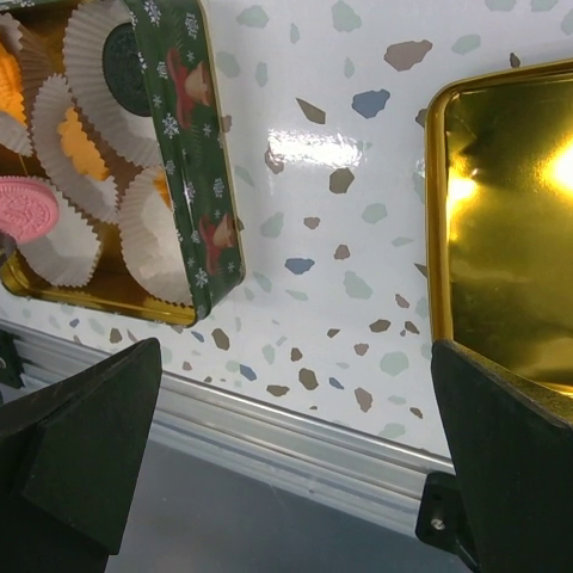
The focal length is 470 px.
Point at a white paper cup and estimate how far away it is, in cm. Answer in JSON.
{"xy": [151, 245], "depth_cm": 29.9}
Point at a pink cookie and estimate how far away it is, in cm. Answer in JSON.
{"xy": [18, 205], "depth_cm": 21.7}
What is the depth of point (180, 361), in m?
0.378
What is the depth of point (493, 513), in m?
0.102
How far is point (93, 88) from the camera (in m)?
0.254
